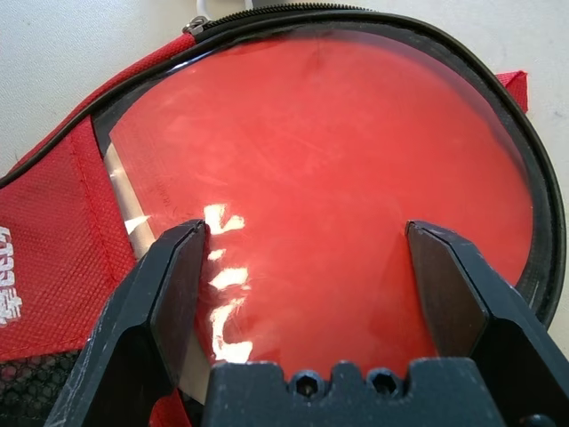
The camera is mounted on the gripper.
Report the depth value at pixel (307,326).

11.6 cm.

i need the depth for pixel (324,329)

11.6 cm.

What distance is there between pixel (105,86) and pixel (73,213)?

5.3 cm.

